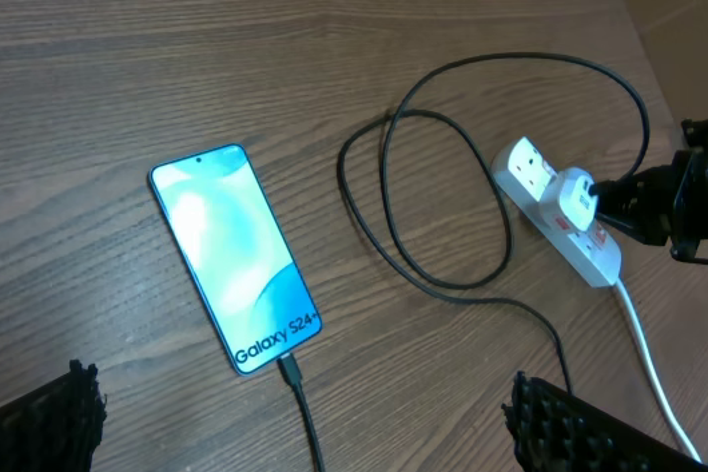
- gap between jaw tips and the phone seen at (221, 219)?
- 23.0 cm.
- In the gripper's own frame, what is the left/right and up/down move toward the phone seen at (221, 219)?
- 6.3 cm left and 5.1 cm down.
